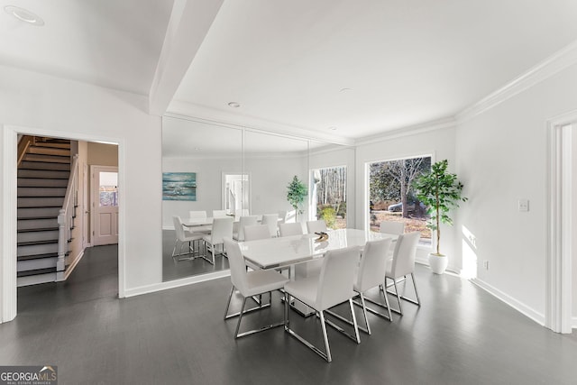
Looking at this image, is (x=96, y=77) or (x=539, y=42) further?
(x=96, y=77)

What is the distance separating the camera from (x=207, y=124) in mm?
3783

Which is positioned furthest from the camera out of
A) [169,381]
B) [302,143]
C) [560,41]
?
[302,143]

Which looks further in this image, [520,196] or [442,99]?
[442,99]

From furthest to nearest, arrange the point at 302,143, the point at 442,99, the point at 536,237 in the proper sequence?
the point at 302,143, the point at 442,99, the point at 536,237

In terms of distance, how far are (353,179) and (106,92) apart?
16.1 feet

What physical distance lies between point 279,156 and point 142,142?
7.72ft

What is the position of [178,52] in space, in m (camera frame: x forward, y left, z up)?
(1.79, 0.82, 1.05)

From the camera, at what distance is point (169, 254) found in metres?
3.52

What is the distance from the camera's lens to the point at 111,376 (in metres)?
1.76

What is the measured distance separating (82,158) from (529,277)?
308 inches

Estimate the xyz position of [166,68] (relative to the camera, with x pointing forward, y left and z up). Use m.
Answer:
(2.06, 1.05, 1.07)

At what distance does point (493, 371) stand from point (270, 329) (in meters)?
1.84

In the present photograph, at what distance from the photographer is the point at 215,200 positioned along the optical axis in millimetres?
3910

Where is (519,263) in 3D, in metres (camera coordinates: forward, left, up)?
(2.84, -2.74, -0.84)

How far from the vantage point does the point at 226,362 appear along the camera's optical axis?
193 centimetres

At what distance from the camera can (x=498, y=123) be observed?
3199mm

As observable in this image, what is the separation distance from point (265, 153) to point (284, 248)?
2.37 meters

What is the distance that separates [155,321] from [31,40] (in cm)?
284

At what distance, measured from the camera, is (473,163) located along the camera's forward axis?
145 inches

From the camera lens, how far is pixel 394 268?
8.87 feet

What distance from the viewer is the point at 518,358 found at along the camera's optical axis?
77.9 inches
